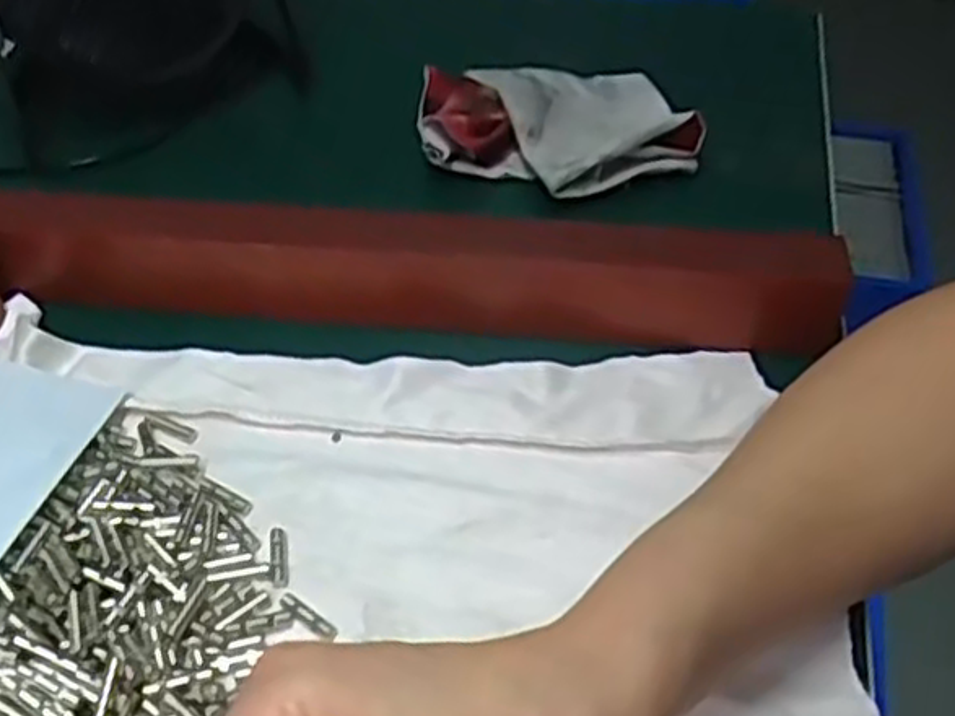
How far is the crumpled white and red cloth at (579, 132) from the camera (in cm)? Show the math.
Opposite edges: (416, 125), (704, 139)
Actual size ≈ 13.4 cm
Size in the image = sqrt((704 - 416)^2 + (139 - 125)^2) = 288 px
Focal length ≈ 1050 px
Distance = focal length * actual size / size in the image = 1050 * 13.4 / 288 = 48.9 cm
